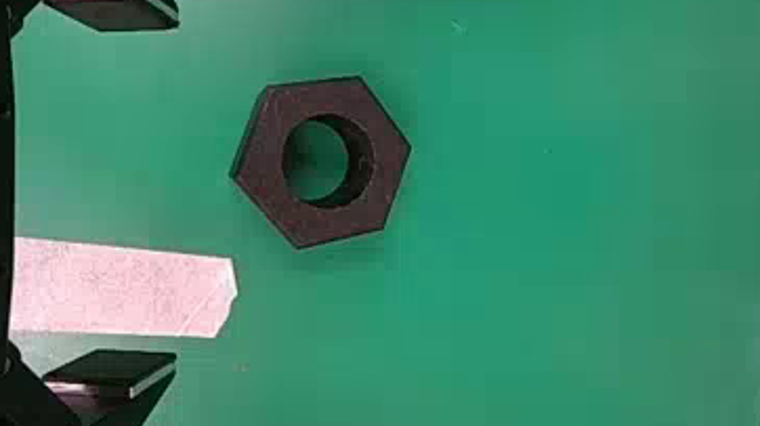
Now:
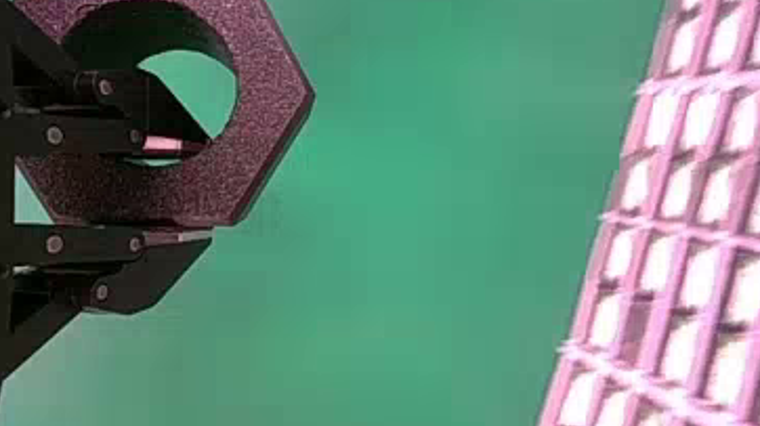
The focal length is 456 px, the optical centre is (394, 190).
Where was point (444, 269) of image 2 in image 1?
[667, 251]
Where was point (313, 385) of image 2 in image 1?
[563, 380]
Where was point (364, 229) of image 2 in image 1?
[593, 218]
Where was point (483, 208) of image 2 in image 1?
[697, 183]
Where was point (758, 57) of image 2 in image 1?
out of view
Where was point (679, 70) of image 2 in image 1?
out of view
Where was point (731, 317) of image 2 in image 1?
out of view
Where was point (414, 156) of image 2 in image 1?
[631, 137]
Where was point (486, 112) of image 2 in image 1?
[691, 81]
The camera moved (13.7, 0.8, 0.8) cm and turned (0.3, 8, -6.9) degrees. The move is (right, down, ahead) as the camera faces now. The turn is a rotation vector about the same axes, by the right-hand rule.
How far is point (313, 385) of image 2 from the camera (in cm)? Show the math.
In image 1: (563, 380)
Lens distortion: small
Corrected for the turn = (563, 380) rotated by (-0.3, -8, 6.9) degrees = (471, 390)
Shift in x = 471 - 313 = 158 px
Pixels from centre = 471 - 394 = 77 px
Depth = (focal length × move right - pixels from centre × move ahead) / shift = (456 × 13.7 - 77 × 0.8) / 158 = (6247.2 - 61.6) / 158 = 6185.6 / 158 = 39.1 cm
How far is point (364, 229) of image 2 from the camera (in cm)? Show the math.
In image 1: (593, 218)
Lens distortion: small
Corrected for the turn = (593, 218) rotated by (-0.3, -8, 6.9) degrees = (517, 238)
Shift in x = 517 - 364 = 153 px
Pixels from centre = 517 - 394 = 123 px
Depth = (focal length × move right - pixels from centre × move ahead) / shift = (456 × 13.7 - 123 × 0.8) / 153 = (6247.2 - 98.4) / 153 = 6148.8 / 153 = 40.2 cm
